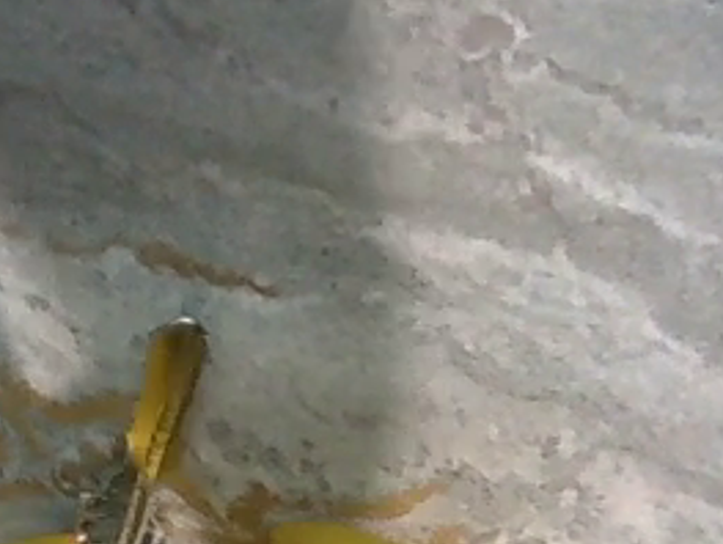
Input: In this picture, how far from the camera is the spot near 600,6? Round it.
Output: Around 0.09 meters
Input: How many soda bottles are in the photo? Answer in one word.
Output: Zero
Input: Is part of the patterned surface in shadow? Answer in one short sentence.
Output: Yes, the left side of the surface is darker, as if in shadow.
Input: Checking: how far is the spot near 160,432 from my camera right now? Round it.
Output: Around 0.09 meters
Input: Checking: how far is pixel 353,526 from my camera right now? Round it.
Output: Around 0.10 meters
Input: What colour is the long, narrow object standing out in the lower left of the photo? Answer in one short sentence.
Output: It is mostly yellow.
